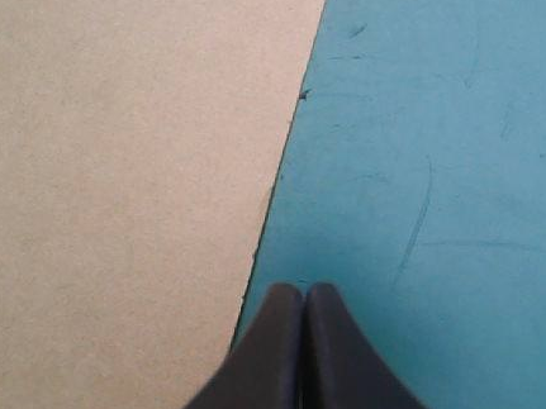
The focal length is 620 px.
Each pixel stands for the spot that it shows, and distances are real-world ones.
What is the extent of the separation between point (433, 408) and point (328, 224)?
0.073 metres

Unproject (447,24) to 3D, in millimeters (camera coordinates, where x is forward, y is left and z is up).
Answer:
(232, -66, 68)

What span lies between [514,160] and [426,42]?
0.055m

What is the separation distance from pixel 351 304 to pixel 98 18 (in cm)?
14.5

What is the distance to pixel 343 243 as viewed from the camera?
228 millimetres

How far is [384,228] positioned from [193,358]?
83 mm

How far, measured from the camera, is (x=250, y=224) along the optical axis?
0.758 feet

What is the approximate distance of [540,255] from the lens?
0.223 m

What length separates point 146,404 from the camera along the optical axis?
0.748 feet

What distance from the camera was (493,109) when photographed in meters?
0.228

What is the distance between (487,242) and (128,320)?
13.2cm

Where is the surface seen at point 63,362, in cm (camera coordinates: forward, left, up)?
(23.1, 7.4, -5.6)

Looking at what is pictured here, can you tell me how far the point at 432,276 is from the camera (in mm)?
225

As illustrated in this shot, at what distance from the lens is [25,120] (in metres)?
0.240

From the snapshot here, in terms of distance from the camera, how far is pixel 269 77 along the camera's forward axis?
0.771 feet

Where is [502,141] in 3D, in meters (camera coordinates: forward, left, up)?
(0.227, -0.084, 0.023)

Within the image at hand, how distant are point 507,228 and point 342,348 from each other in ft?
0.496

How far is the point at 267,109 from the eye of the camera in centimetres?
23.4
